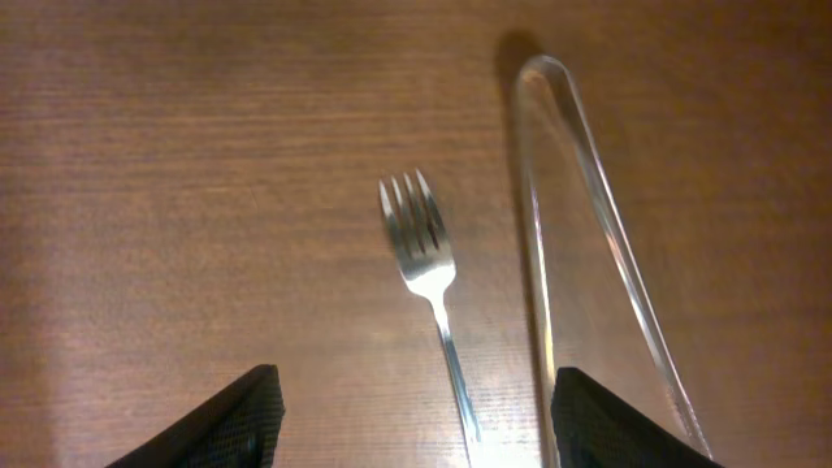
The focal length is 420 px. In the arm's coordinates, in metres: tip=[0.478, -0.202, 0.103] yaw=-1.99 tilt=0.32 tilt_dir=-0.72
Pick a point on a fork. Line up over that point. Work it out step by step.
Fork: at (411, 220)
Where the gripper would land: (391, 276)
Error right in the picture ≈ 0.010 m
Error up in the picture ≈ 0.027 m
Picture right, in the arm's axes = (cos(yaw), sin(yaw)) = (cos(-1.99), sin(-1.99)) = (-0.407, -0.913)
Picture up, in the arm's axes = (-sin(yaw), cos(yaw)) = (0.913, -0.407)
Move = error right × picture right + error up × picture up = 0.010 × (-0.407, -0.913) + 0.027 × (0.913, -0.407) = (0.021, -0.020) m
Goal = tip + move = (0.478, -0.202) + (0.021, -0.020) = (0.499, -0.222) m
Distance to move = √(0.021² + (-0.020)²) = 0.029 m
Already lined up (within 0.02 m)? 0.029 ≥ 0.02, so no
